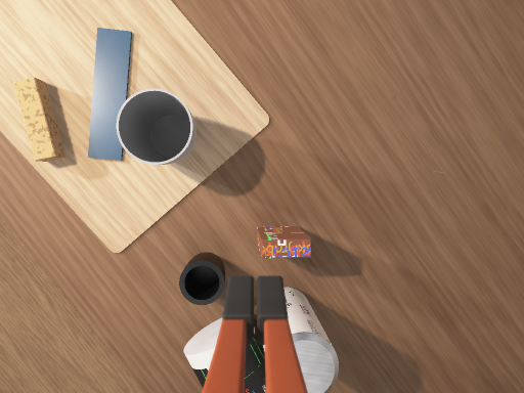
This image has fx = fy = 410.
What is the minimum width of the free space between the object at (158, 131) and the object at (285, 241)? 9.6 centimeters
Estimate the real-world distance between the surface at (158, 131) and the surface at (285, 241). 17.1 centimeters
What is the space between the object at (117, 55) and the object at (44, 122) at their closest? 2.2 centimeters
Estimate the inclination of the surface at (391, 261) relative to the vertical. 90 degrees
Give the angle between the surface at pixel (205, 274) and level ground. 0 degrees
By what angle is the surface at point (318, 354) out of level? 0 degrees
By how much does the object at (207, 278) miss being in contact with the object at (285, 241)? 3.9 centimeters
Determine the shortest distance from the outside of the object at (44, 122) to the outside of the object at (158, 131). 7.9 centimeters
